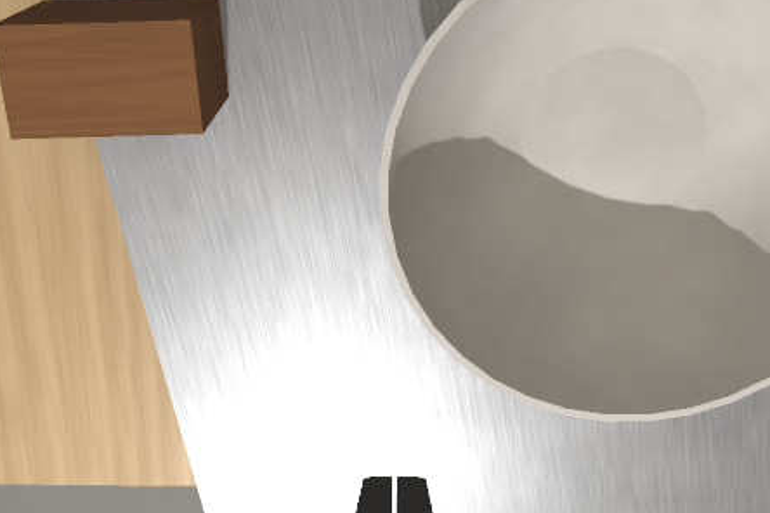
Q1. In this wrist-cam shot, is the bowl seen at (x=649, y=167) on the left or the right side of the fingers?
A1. right

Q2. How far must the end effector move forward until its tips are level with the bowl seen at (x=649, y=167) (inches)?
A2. 10.2 in

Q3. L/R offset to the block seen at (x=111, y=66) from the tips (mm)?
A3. 94 mm to the left

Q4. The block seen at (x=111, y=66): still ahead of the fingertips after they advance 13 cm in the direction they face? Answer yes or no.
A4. yes

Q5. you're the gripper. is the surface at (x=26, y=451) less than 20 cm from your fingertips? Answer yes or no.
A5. no

